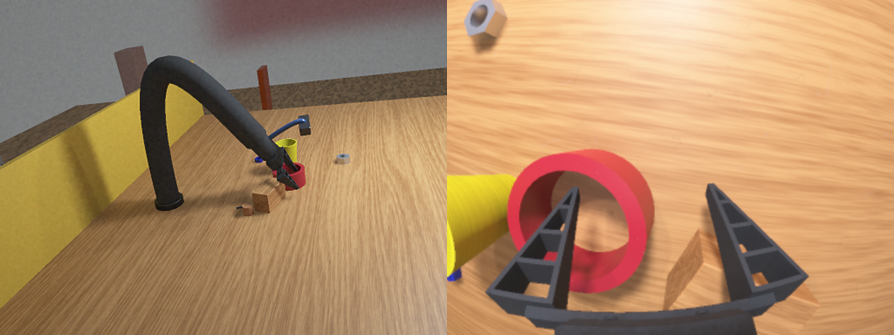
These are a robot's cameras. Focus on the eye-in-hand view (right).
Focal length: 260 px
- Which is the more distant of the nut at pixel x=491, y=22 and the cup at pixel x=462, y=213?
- The nut is farther.
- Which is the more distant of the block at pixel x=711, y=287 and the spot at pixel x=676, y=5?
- The spot at pixel x=676, y=5 is farther.
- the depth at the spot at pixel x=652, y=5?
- 6.9 in.
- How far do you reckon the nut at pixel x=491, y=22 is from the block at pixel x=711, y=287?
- That's roughly 10.6 in.
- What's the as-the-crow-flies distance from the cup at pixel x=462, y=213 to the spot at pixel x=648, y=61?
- Roughly 6.5 in in a straight line.
